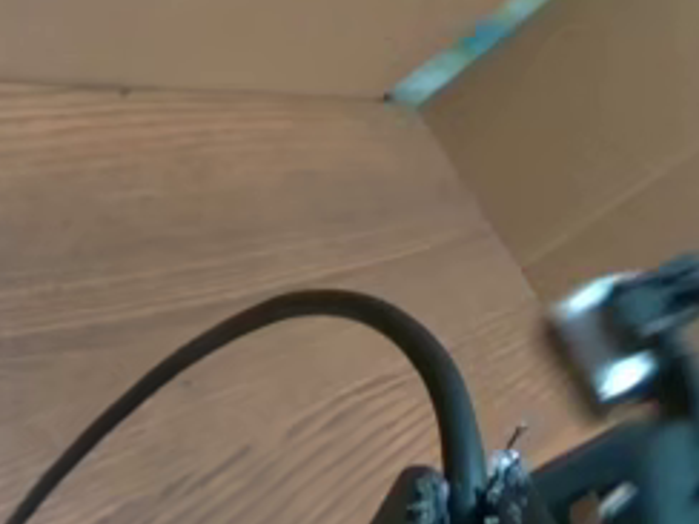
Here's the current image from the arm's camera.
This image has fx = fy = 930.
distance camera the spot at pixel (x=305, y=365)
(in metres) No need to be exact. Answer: Approximately 0.63 m.
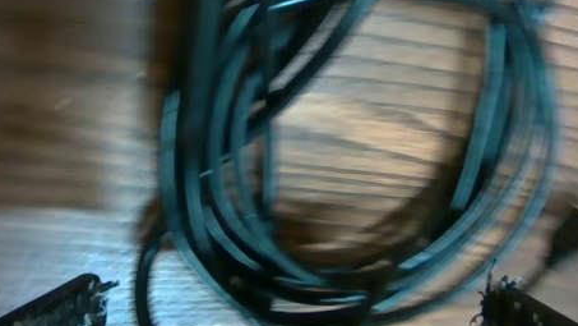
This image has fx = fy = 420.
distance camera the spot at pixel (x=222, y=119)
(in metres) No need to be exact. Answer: Approximately 0.12 m.
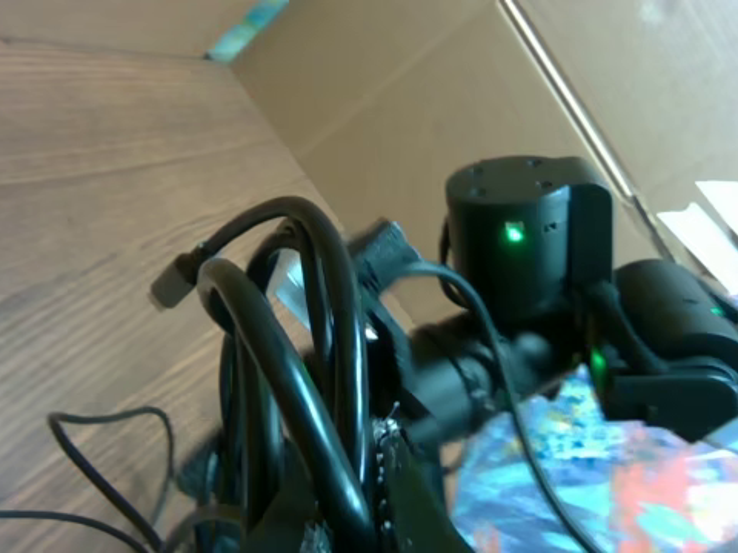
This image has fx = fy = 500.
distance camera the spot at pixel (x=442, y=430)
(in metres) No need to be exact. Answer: Approximately 0.22 m.
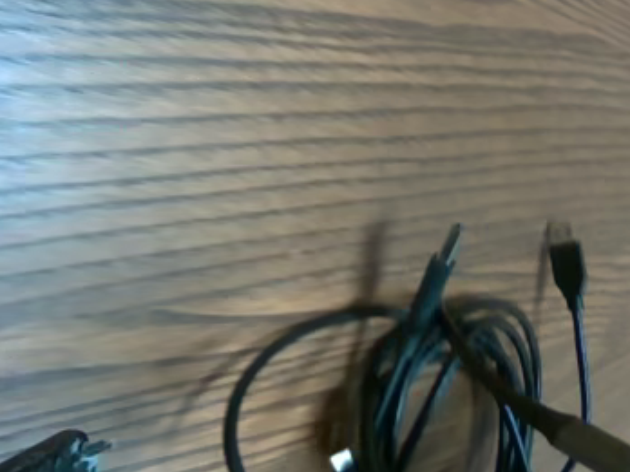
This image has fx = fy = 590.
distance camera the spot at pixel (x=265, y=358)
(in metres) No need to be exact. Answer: Approximately 0.19 m.
